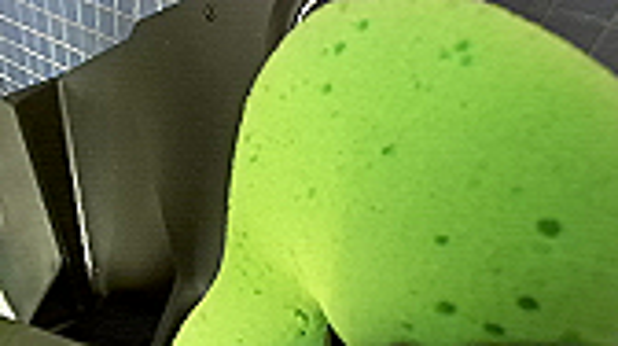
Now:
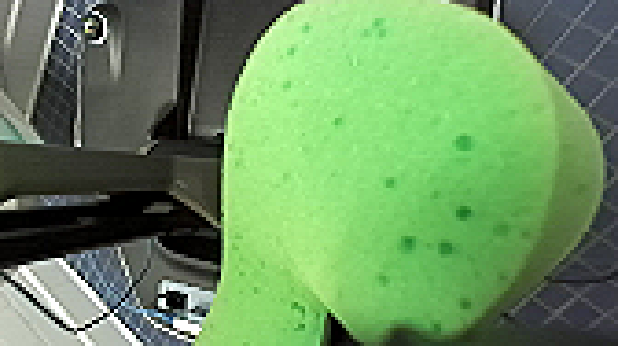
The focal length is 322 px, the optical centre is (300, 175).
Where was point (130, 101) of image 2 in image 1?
[29, 242]
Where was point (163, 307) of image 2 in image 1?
out of view
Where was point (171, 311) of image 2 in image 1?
out of view
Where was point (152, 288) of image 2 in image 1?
out of view
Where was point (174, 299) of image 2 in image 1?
out of view
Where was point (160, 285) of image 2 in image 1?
out of view
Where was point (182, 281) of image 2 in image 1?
out of view
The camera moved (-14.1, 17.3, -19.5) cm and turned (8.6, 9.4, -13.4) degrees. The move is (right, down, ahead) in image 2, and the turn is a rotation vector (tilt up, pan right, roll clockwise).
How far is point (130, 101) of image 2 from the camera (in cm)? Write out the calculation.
In image 1: (29, 242)
Lens distortion: small
Corrected for the turn = (29, 242) rotated by (-8.6, -9.4, 13.4) degrees = (-105, 224)
Parallax in x = -105 - 130 = -235 px
Pixels from centre = -105 - 300 = -405 px
Depth = (focal length * move right - pixels from centre * move ahead) / parallax = (322 * (-14.1) - (-405) * (-19.5)) / (-235) = (-4540.2 - 7897.5) / (-235) = -12437.7 / (-235) = 52.9 cm
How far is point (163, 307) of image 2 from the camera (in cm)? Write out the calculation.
In image 1: out of view, so can't triangulate
Depth ≈ 49.7 cm
